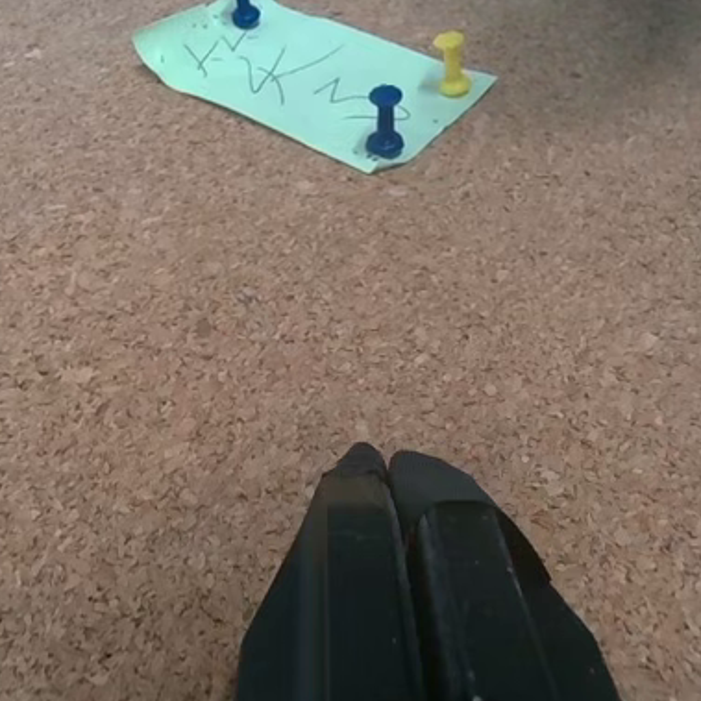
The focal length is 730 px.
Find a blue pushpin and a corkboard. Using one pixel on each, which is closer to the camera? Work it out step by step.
Blue pushpin: at (387, 143), depth ≈ 15.1 cm
Corkboard: at (71, 322), depth ≈ 12.2 cm
Comparison: 12.2 < 15.1
Answer: corkboard
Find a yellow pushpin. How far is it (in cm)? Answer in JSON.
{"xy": [448, 41], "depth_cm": 15.9}
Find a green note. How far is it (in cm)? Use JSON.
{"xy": [300, 73], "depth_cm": 17.0}
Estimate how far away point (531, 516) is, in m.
0.102
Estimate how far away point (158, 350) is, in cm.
11.9
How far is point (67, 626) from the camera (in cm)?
9.2
